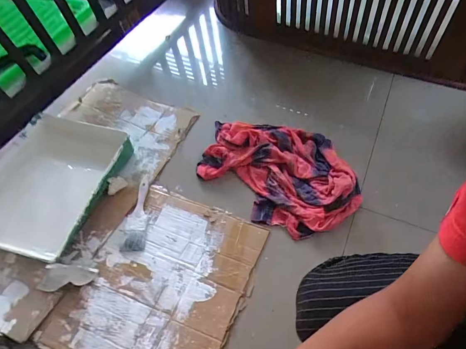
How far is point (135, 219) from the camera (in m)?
0.760
